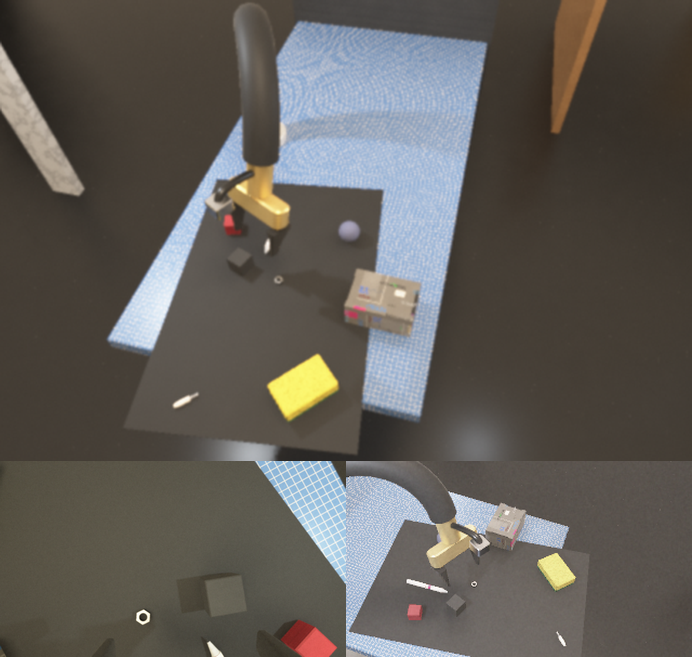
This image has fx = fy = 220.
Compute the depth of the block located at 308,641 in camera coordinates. 0.199 metres
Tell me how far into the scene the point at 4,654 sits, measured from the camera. 0.220 metres
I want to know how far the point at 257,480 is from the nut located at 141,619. 0.187 metres
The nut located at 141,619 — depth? 0.219 metres
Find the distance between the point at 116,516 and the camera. 0.224 metres
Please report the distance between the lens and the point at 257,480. 0.227 metres
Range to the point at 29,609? 0.221 metres
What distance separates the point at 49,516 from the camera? 0.222 metres
